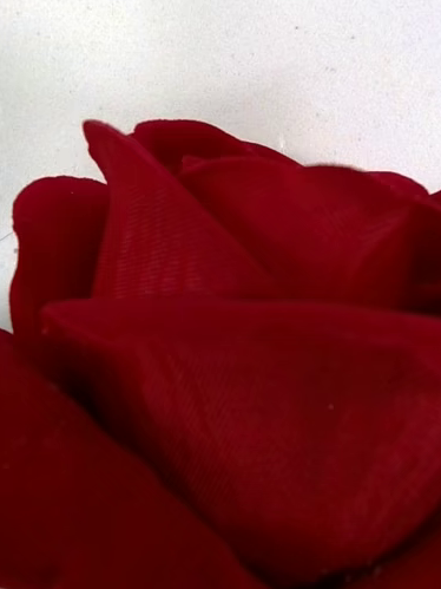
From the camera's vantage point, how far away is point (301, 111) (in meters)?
0.09

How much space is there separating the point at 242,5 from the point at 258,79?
0.047ft

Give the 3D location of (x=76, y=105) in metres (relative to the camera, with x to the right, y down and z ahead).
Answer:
(-0.031, -0.040, 0.097)

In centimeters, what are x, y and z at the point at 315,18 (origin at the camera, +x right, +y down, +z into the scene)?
(1.9, -5.4, 8.9)

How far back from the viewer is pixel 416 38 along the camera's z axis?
8.9 centimetres

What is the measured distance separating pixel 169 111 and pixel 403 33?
0.160ft

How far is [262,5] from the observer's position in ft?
0.29

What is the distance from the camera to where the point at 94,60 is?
0.09 m

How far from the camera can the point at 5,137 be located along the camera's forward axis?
0.10 metres

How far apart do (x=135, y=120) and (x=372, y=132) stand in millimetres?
49

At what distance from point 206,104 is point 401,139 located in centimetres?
4.0

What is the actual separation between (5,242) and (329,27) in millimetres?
83

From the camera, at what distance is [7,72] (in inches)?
3.78

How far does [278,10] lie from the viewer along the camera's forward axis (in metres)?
0.09

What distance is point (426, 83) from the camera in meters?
0.09

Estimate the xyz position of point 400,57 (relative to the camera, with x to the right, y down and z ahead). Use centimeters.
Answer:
(3.5, -4.7, 9.0)

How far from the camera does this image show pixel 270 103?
94 millimetres
